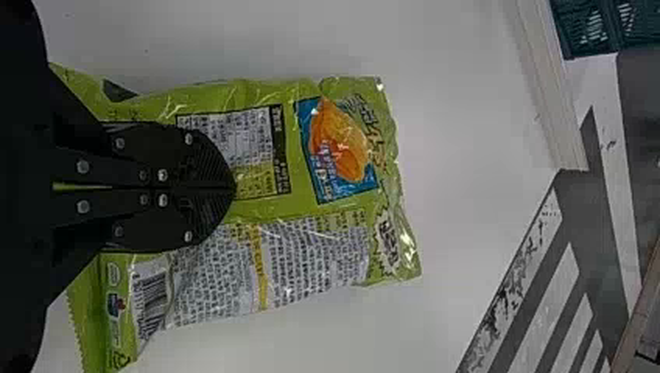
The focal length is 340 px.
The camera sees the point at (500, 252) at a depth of 50.5 centimetres.
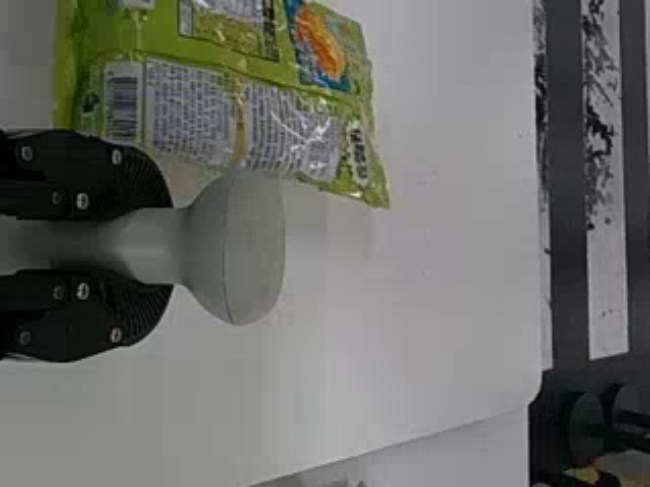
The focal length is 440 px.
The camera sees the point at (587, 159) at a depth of 219.1 centimetres.
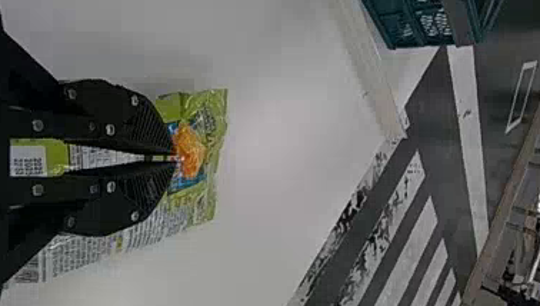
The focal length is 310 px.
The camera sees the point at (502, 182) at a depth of 560.2 centimetres.
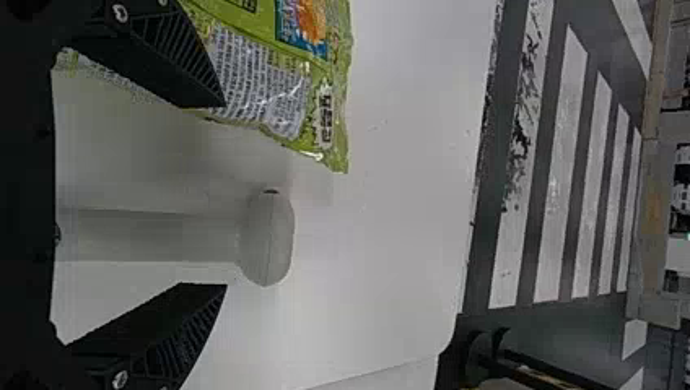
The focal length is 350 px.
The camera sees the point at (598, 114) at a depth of 354.3 centimetres.
